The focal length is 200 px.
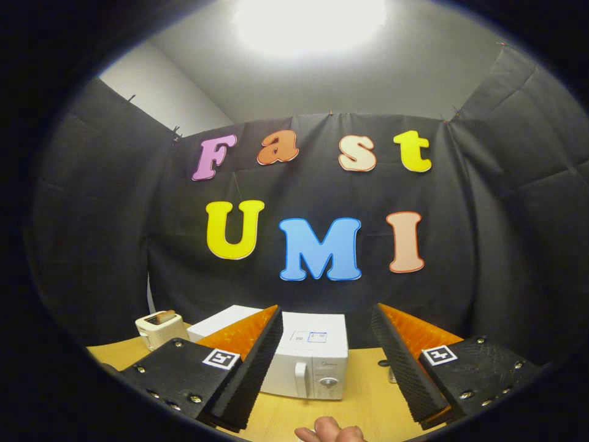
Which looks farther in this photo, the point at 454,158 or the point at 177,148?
the point at 177,148

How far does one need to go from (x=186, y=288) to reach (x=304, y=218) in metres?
0.77

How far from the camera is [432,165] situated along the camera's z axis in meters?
0.76

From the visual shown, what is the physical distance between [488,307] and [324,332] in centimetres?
65.9

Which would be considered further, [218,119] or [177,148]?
[218,119]

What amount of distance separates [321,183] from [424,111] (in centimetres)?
201.9

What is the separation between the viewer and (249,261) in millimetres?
870

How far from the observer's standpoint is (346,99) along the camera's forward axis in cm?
178.6

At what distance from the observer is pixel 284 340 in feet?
1.37

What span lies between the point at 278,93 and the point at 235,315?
233.6cm

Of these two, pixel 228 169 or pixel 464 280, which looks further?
pixel 228 169

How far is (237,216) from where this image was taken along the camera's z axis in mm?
932

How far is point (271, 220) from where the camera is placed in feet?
2.91

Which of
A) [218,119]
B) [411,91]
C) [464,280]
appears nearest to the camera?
[464,280]

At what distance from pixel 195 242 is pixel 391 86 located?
2311mm

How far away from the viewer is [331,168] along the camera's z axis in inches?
34.53

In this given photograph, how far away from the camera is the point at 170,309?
3.023 feet

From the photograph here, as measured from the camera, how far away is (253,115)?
221.5cm

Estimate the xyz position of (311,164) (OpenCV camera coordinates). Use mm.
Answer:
(72, -301, 904)

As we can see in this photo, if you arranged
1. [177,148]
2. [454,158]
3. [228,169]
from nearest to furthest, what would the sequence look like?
[454,158] → [228,169] → [177,148]

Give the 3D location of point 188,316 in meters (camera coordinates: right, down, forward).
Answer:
(-0.623, 0.584, 0.887)

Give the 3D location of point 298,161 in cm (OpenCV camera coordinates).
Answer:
(1.1, -32.4, 92.4)

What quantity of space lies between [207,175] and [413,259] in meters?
1.14
